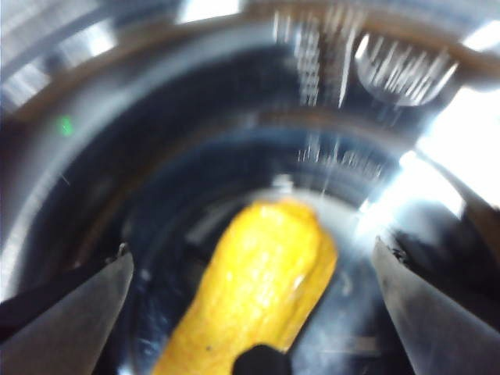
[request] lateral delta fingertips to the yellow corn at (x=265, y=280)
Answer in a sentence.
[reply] The TCP must translate sideways to align with the yellow corn at (x=265, y=280), by 0.003 m to the right.
